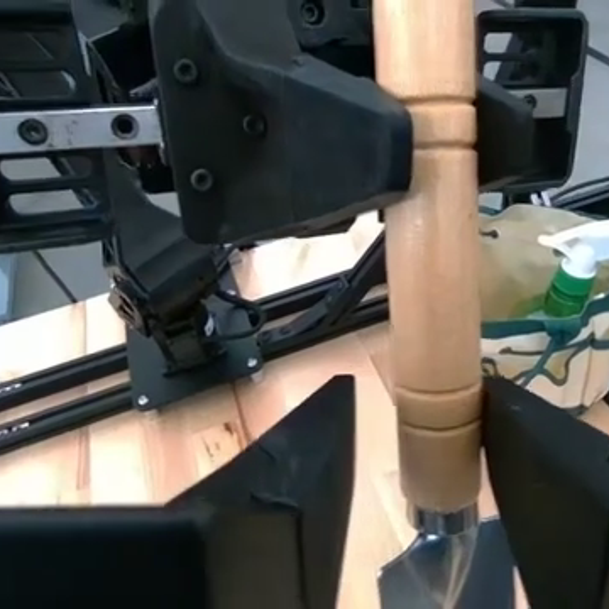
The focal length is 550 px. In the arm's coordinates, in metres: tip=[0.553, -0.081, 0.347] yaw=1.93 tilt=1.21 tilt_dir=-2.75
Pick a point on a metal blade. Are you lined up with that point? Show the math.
Metal blade: pixel (430, 560)
Where the gripper would land if lowered straight down: (422, 405)
Error right in the image: about -0.001 m
Error up in the image: about -0.021 m
Image right, in the arm's axes = (cos(yaw), sin(yaw)) = (cos(1.93), sin(1.93)) = (-0.352, 0.936)
Image up, in the arm's axes = (-sin(yaw), cos(yaw)) = (-0.936, -0.352)
Move = error right * image right + error up * image up = -0.001 * (-0.352, 0.936) + (-0.021) * (-0.936, -0.352) = (0.020, 0.006) m
New position = tip + move = (0.553, -0.081) + (0.020, 0.006) = (0.573, -0.075) m
Length of the move = sqrt(0.020^2 + 0.006^2) = 0.021 m
Lined up (within 0.02 m)? 0.021 >= 0.02, so no
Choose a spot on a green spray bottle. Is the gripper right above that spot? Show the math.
Green spray bottle: pixel (591, 269)
Where the gripper would land if lowered straight down: (422, 405)
Error right in the image: about 0.142 m
Error up in the image: about 0.273 m
Image right, in the arm's axes = (cos(yaw), sin(yaw)) = (cos(1.93), sin(1.93)) = (-0.352, 0.936)
Image up, in the arm's axes = (-sin(yaw), cos(yaw)) = (-0.936, -0.352)
Move = error right * image right + error up * image up = 0.142 * (-0.352, 0.936) + 0.273 * (-0.936, -0.352) = (-0.306, 0.037) m
New position = tip + move = (0.553, -0.081) + (-0.306, 0.037) = (0.247, -0.044) m
Length of the move = sqrt((-0.306)^2 + 0.037^2) = 0.308 m
Lined up (within 0.02 m)? 0.308 >= 0.02, so no
